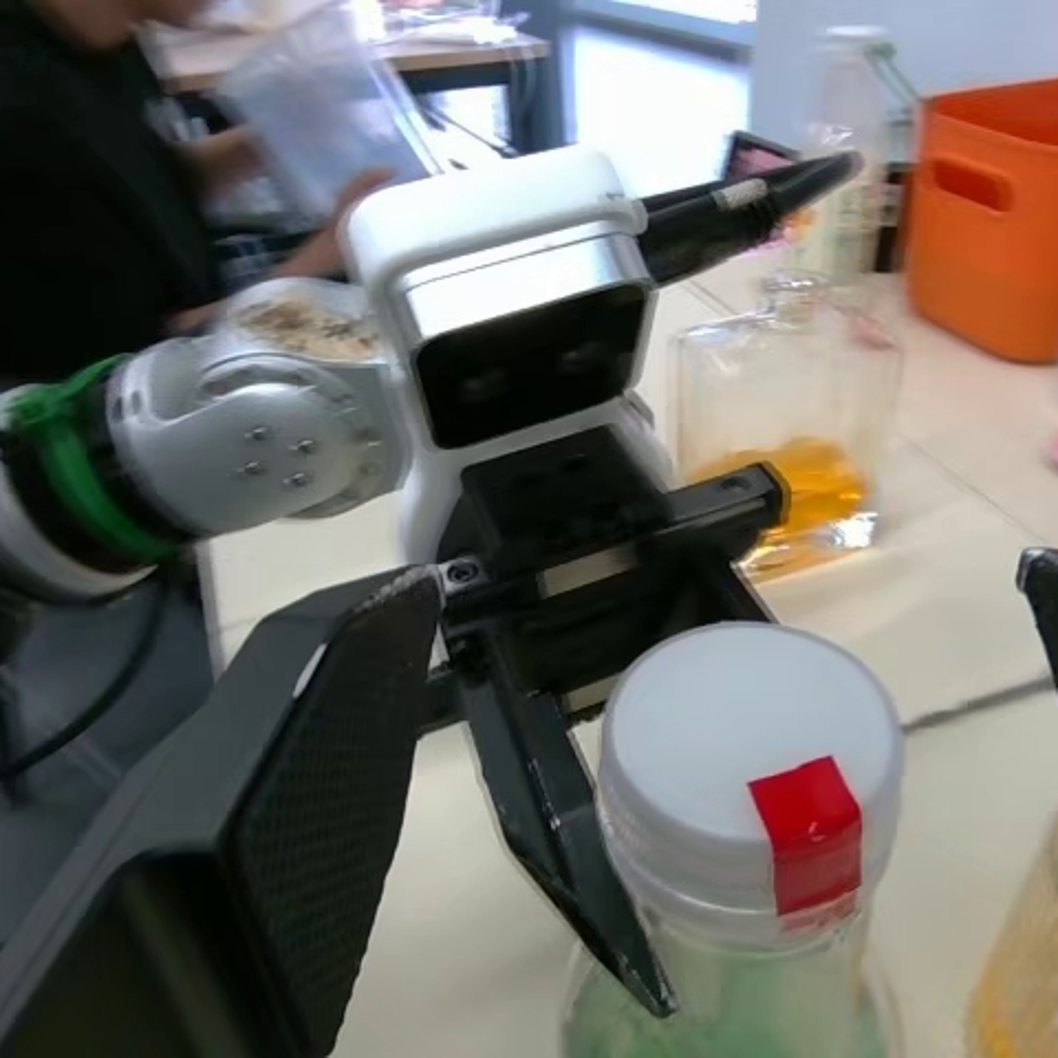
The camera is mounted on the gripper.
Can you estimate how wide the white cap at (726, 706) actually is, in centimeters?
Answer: I'd put it at 3.4 cm.
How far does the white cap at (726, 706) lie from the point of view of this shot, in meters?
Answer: Maybe 0.102 m.
